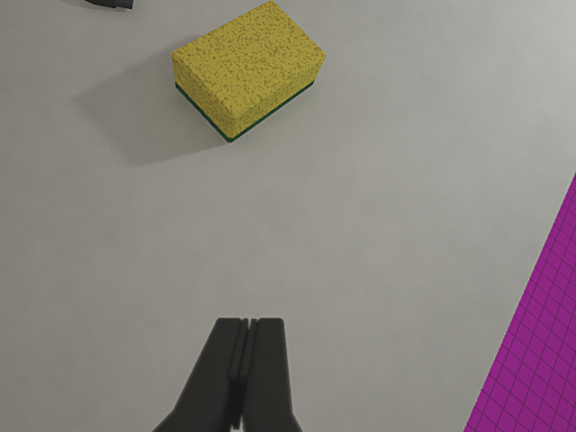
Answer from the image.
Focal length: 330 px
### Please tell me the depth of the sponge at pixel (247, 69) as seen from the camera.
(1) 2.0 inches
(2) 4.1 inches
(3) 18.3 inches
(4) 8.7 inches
4

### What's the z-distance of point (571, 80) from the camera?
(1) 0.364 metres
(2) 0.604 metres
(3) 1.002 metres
1

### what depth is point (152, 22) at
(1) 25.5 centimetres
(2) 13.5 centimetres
1

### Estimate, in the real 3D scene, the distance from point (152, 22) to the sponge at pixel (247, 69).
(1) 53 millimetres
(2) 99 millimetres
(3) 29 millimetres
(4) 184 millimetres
2

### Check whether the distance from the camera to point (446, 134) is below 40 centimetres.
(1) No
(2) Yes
2

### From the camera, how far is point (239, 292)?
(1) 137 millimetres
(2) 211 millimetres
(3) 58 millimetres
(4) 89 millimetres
2

